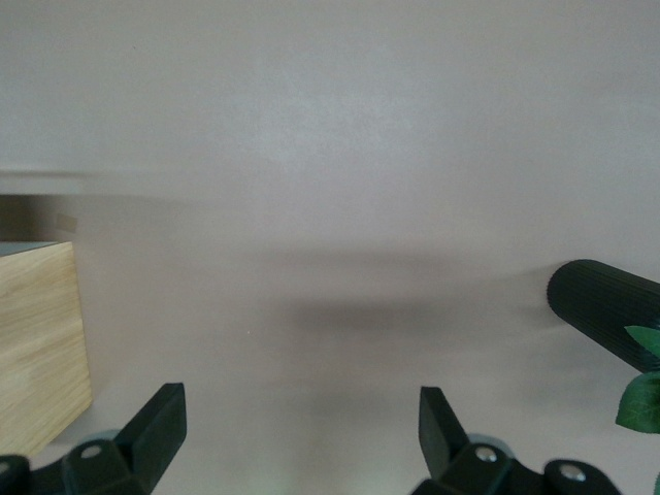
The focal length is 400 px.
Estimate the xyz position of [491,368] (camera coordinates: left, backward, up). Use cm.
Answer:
(-23.8, -59.5, -17.9)

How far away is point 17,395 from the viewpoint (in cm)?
47.7

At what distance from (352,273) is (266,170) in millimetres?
187

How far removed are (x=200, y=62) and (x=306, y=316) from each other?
14.75 inches

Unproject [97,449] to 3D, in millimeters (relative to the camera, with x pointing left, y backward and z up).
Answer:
(63, -105, -53)

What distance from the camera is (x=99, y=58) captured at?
52.2cm

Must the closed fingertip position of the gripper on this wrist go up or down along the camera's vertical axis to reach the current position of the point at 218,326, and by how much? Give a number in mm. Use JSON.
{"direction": "down", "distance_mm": 55}

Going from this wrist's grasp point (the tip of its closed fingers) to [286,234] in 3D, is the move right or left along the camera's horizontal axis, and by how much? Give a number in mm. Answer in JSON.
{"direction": "left", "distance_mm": 54}

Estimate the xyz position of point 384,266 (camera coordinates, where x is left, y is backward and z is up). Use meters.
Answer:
(-0.073, -0.568, -0.025)

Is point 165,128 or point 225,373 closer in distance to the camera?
point 165,128

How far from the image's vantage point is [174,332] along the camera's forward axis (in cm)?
59.3

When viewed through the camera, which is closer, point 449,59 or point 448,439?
point 448,439

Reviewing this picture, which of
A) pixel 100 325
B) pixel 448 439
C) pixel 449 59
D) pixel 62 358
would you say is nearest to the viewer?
pixel 448 439

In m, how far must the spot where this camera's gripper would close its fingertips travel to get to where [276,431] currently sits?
0.515

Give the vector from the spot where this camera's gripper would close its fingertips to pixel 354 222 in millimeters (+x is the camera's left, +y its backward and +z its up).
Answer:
(-41, -393, 97)

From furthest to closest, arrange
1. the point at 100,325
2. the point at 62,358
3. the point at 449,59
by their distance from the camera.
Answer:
the point at 100,325 → the point at 62,358 → the point at 449,59

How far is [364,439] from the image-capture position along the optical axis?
2.036 ft

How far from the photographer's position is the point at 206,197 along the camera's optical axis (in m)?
0.554

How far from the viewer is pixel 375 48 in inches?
20.24

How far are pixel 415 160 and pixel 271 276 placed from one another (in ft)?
0.845

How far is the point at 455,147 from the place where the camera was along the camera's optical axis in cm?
53.6

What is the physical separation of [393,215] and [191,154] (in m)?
0.290

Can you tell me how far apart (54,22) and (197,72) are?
0.194m

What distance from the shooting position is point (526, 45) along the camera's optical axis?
51.0cm

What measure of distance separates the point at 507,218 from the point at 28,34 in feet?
2.246

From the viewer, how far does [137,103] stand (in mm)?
532
